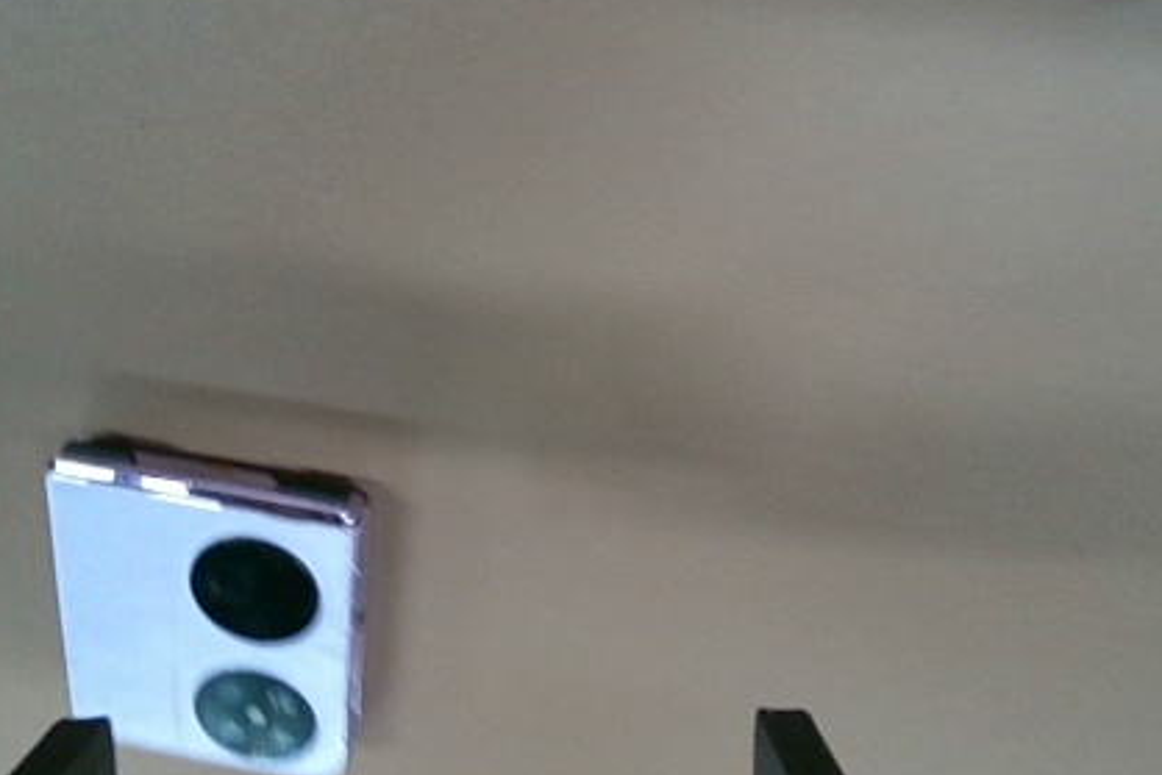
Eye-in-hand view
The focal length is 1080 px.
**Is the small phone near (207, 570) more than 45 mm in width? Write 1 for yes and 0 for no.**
1

